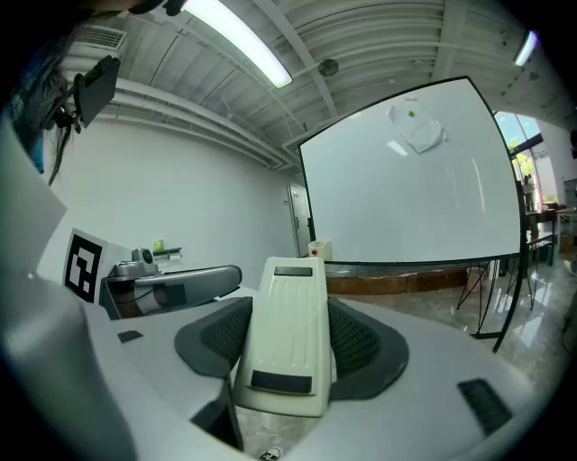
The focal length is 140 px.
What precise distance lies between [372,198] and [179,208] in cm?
187.5

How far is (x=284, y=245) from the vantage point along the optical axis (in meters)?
3.012

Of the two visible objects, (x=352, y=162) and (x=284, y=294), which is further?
(x=352, y=162)

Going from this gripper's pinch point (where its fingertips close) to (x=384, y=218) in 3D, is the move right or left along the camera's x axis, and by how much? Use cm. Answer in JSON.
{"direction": "right", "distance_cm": 49.7}

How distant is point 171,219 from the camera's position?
49.83 inches

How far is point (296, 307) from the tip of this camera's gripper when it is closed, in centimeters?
2.7

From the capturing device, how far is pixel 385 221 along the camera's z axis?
62.3 centimetres

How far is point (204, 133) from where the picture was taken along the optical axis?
4.853 ft

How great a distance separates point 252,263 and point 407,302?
7.639ft

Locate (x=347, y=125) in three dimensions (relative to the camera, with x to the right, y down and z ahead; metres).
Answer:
(0.350, -0.633, 0.674)

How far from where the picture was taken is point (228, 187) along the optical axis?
1956 mm

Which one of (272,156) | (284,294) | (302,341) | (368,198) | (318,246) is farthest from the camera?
(272,156)

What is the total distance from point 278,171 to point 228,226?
74.23 inches

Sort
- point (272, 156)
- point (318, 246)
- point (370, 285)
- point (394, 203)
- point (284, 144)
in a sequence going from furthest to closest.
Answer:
point (272, 156), point (284, 144), point (370, 285), point (318, 246), point (394, 203)

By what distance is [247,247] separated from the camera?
2.169 metres

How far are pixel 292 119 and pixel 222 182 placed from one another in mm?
1510

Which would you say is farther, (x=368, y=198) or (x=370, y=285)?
(x=370, y=285)

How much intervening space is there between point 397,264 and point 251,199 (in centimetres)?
226.3

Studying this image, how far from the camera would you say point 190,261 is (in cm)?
140.1

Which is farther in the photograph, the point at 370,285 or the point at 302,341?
the point at 370,285

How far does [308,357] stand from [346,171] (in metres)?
0.858

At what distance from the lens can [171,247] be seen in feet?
4.061

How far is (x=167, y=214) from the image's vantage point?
4.016 feet

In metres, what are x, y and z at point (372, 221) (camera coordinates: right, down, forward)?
(0.447, -0.043, 0.671)

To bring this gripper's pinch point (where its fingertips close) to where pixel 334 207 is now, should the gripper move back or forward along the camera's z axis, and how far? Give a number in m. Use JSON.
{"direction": "forward", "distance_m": 0.717}

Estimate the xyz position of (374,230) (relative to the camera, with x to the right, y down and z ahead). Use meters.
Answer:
(0.457, 0.001, 0.668)

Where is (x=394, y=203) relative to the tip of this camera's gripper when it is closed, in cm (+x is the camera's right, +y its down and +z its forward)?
(53.0, -18.3, 47.4)
